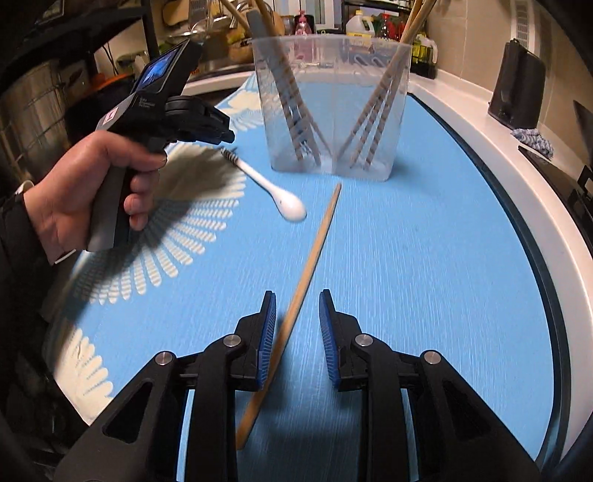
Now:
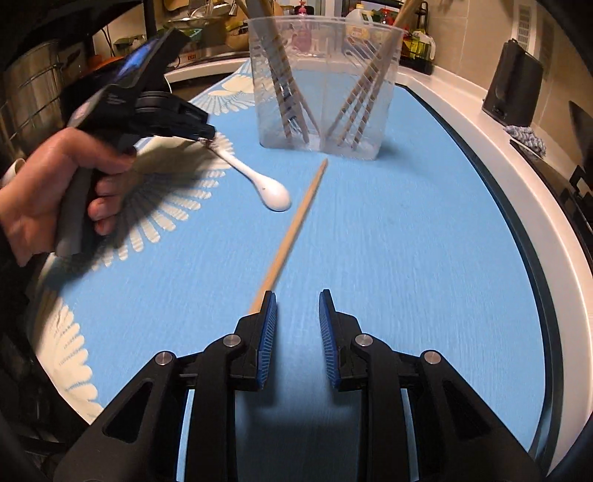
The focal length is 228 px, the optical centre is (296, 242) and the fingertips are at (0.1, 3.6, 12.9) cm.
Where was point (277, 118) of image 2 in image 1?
[287, 143]
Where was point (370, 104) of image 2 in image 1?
[381, 124]
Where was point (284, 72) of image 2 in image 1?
[293, 95]
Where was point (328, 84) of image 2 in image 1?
[338, 105]
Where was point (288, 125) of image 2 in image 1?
[299, 149]
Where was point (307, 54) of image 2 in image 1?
[312, 63]
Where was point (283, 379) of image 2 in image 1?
[292, 389]
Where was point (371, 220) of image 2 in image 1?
[386, 245]
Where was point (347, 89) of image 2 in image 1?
[357, 110]
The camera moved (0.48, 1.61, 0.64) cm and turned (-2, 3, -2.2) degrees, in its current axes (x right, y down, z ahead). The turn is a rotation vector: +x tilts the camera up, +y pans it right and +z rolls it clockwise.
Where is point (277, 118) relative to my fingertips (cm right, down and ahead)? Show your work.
Match in image 1: (287, 143)
Lens distortion: too large to triangulate
Depth ≈ 22.2 cm
Right of the camera ≈ -2.1 cm
Down from the camera ≈ -13.5 cm
Offset = (right, down, depth) - fingertips = (-2.1, -13.5, 22.2) - (0.1, 3.6, 12.9) = (-2.2, -17.1, 9.3) cm
Between the fingers? no
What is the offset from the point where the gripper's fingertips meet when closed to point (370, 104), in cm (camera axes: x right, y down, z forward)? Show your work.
Match in image 1: (381, 124)
Lens distortion: too large to triangulate
Depth ≈ 18.9 cm
Right of the camera ≈ 7.5 cm
Down from the camera ≈ -13.9 cm
Offset = (right, down, depth) - fingertips = (7.5, -13.9, 18.9) - (0.1, 3.6, 12.9) = (7.4, -17.5, 6.0) cm
Between the fingers? no
